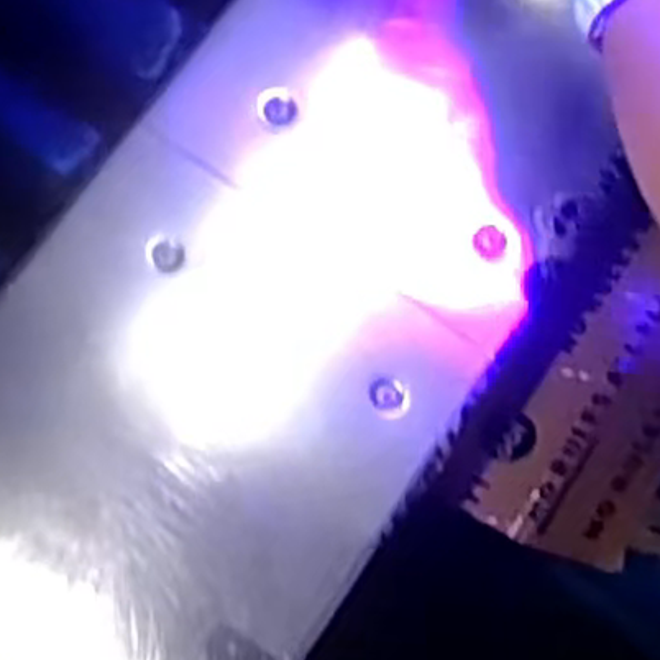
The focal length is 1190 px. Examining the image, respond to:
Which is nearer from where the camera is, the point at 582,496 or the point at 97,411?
the point at 97,411

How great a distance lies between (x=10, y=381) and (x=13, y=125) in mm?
161

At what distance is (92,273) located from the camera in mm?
600

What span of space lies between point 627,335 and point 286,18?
0.908 ft

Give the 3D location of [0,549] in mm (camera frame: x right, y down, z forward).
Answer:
(-156, 104, 553)

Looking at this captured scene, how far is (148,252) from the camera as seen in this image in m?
0.61

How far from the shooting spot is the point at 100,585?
55.5cm

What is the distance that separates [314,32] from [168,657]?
13.54 inches

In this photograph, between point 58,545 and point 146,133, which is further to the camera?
point 146,133

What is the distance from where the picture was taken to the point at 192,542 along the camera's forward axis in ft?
1.87

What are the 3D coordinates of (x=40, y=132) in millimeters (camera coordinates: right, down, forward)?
(-163, -111, 660)

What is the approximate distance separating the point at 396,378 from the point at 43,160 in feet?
0.76

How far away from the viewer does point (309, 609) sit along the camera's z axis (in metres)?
0.57

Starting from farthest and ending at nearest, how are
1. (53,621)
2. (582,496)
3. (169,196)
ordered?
(582,496) → (169,196) → (53,621)

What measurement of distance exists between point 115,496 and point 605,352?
322 mm

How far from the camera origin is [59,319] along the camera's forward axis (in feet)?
1.94

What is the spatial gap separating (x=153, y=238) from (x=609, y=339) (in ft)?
0.96

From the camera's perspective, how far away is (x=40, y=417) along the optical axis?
0.58 m

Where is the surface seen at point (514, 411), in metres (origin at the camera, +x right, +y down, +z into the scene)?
(0.108, 0.048, 0.724)

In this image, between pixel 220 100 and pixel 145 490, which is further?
pixel 220 100

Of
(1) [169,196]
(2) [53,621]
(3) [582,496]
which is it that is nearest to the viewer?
(2) [53,621]

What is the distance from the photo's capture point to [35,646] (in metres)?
0.54

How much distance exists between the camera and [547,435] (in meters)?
0.71
